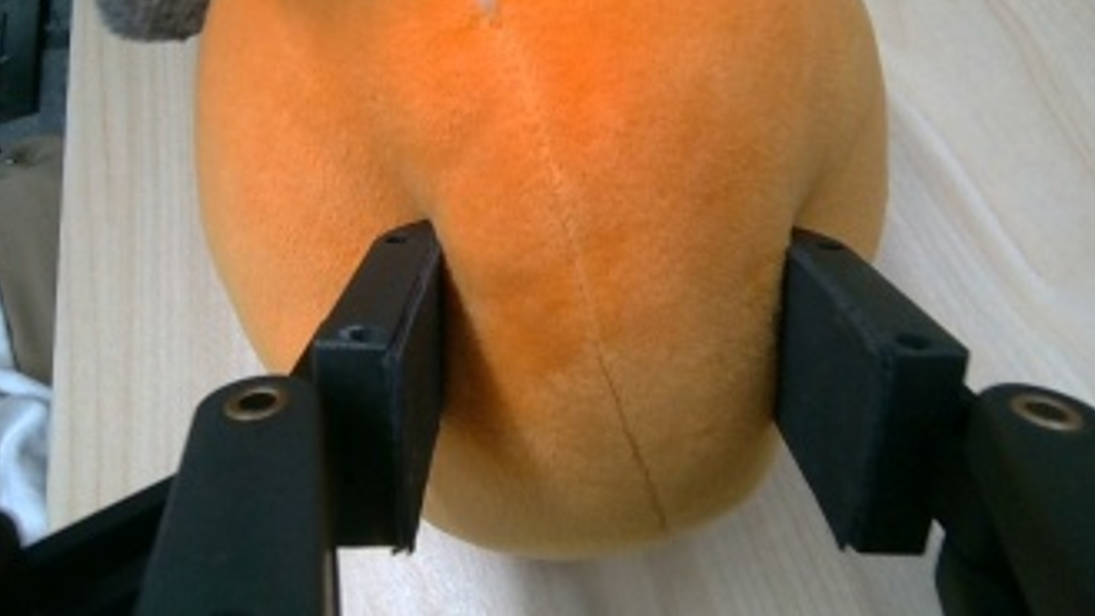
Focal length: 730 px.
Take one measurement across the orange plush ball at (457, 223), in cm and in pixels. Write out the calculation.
Actual size: about 9.9 cm
Edges: (224, 276), (883, 127)
Apparent size = sqrt((883 - 224)^2 + (276 - 127)^2) = 676 px
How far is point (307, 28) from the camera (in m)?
0.09
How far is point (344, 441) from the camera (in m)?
0.07
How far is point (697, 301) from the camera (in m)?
0.08
